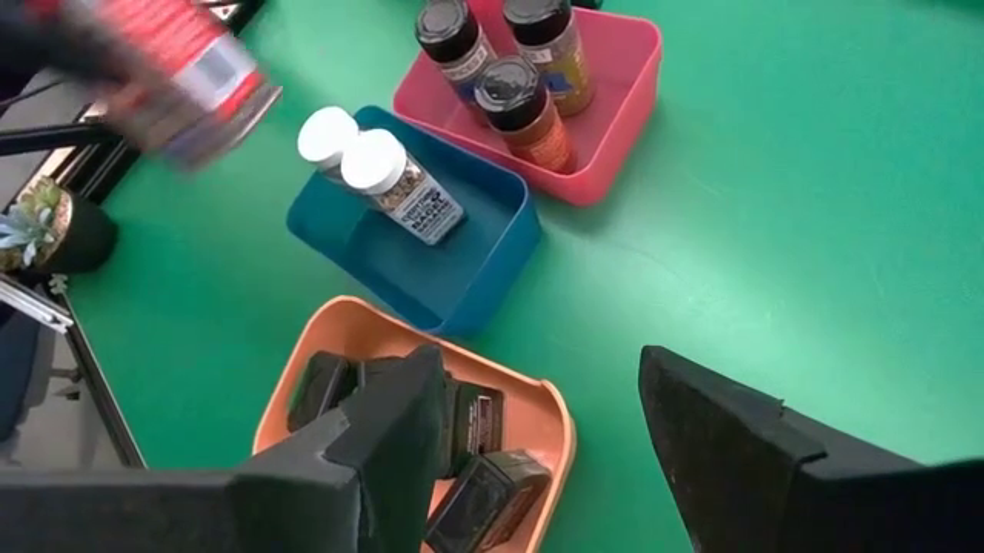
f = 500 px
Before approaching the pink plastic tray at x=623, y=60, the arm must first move 8.5 centimeters to the right and 7.9 centimeters up.
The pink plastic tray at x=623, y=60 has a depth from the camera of 37.7 centimeters.
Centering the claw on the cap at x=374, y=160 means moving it 9.5 centimeters to the left and 1.2 centimeters up.
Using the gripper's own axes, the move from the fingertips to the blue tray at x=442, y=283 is 5.7 centimeters to the left, 9.3 centimeters down and 29.1 centimeters forward.
